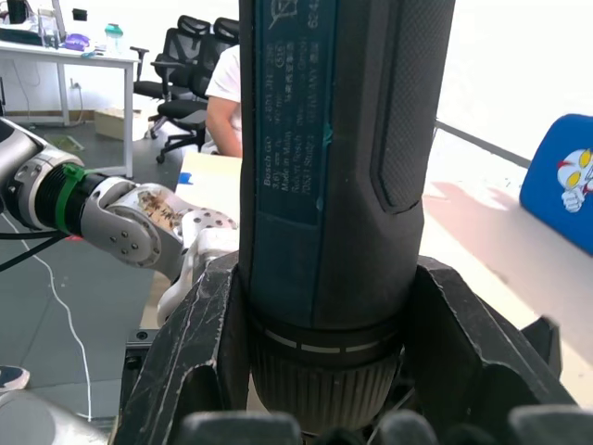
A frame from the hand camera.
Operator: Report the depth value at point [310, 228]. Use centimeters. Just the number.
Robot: 6.4
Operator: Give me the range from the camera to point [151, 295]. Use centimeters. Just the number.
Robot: 30.5
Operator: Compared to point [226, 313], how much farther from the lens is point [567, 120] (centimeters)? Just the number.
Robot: 58.4
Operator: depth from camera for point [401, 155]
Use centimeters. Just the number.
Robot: 6.2
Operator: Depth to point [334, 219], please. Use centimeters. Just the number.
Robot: 6.2
